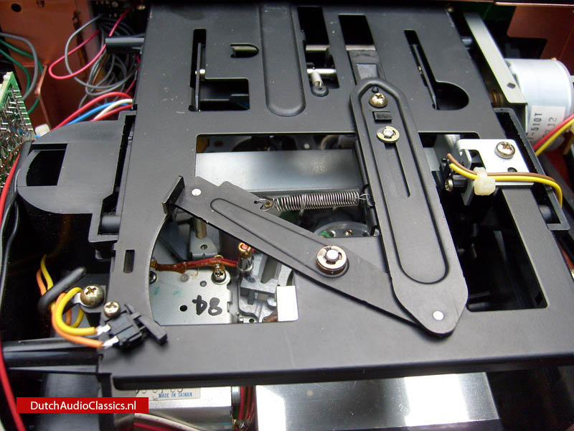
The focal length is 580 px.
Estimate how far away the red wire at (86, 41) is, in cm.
24.3
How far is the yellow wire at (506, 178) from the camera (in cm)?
17.2
